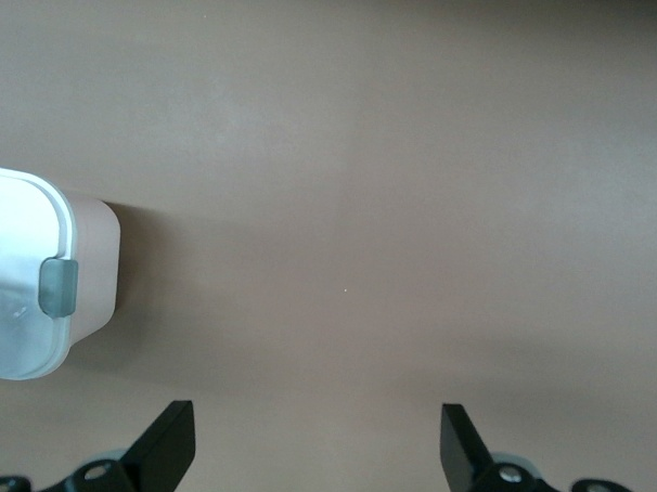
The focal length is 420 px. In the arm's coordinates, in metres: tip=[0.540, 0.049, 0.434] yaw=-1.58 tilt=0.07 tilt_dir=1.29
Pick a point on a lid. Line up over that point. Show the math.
Lid: pixel (37, 221)
Spot straight below the gripper: (360, 274)
Gap right in the picture ≈ -0.335 m
Gap up in the picture ≈ 0.081 m
Picture right, in the arm's axes = (cos(yaw), sin(yaw)) = (cos(-1.58), sin(-1.58)) = (-0.009, -1.000)
Picture up, in the arm's axes = (-sin(yaw), cos(yaw)) = (1.000, -0.009)
Move = gap right * picture right + gap up * picture up = -0.335 * (-0.009, -1.000) + 0.081 * (1.000, -0.009) = (0.084, 0.334) m
Goal = tip + move = (0.540, 0.049) + (0.084, 0.334) = (0.624, 0.383) m
Length of the move = sqrt(0.084^2 + 0.334^2) = 0.344 m
Lined up before moving (within 0.02 m)? 0.344 >= 0.02, so no
